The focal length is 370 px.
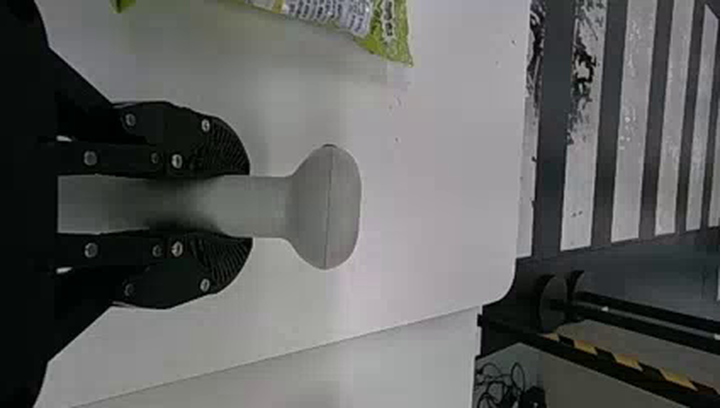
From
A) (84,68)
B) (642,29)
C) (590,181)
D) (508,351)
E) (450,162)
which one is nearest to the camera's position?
(84,68)

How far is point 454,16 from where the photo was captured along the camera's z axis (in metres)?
0.383

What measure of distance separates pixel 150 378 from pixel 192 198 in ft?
0.435

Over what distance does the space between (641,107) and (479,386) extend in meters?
2.439

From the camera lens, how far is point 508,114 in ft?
1.480

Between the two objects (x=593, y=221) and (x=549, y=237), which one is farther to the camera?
(x=593, y=221)

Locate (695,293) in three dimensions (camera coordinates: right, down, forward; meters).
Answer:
(3.709, 1.023, 4.119)

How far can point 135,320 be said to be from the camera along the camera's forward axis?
22.8cm

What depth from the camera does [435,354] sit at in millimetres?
454

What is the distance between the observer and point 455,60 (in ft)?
1.274

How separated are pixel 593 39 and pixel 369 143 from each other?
2.533m

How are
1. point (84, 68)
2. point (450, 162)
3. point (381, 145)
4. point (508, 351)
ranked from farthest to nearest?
point (508, 351), point (450, 162), point (381, 145), point (84, 68)

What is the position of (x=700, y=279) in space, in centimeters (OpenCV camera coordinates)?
(386.0, 89.2, 422.2)

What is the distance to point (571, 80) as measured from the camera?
208.9 centimetres

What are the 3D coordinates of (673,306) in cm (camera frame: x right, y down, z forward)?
(305.5, 103.9, 363.3)

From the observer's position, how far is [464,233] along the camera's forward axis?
0.416 metres

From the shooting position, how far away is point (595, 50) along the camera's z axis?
7.377ft

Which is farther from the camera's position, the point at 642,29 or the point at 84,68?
the point at 642,29

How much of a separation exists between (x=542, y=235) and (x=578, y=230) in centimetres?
42.4

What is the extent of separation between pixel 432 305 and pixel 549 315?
1954 millimetres

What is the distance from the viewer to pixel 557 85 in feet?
6.581

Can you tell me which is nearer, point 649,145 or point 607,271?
point 607,271

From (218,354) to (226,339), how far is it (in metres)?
0.011
